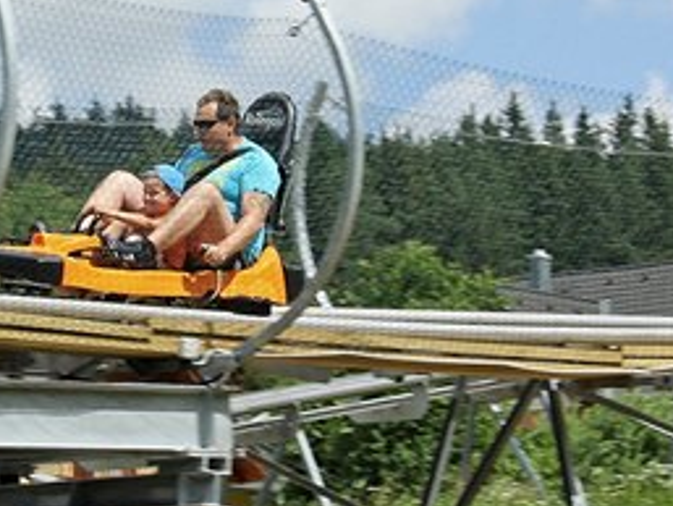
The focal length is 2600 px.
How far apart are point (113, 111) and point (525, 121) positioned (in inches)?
116

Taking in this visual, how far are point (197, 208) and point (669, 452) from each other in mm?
15767

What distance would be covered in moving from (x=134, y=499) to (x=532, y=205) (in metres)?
3.14

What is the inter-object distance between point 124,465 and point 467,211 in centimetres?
252

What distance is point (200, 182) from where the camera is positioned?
11.3 metres

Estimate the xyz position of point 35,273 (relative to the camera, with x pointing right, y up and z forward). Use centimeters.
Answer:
(-123, -9, 1059)

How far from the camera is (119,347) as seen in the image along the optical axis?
10463mm

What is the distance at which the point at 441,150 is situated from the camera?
1292 cm

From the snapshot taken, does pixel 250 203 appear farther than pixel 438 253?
No

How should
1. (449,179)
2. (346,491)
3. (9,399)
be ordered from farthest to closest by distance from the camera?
(346,491), (449,179), (9,399)

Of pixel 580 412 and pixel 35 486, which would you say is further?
pixel 580 412

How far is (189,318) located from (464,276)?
13.3 ft

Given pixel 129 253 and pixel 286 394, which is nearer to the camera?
pixel 129 253

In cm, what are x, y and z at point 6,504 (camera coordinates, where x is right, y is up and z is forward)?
(-153, -116, 1197)

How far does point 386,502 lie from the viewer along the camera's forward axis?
25.7 meters

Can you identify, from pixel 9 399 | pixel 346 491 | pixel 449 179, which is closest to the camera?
pixel 9 399

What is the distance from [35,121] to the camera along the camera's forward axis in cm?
1006

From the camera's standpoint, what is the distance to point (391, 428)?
87.1 feet

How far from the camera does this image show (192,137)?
11.9m

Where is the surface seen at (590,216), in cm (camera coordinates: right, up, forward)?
(135, 19, 1380)

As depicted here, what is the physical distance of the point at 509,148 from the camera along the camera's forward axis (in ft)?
43.8

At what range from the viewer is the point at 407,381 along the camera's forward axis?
15.0 metres

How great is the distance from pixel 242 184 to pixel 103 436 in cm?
149
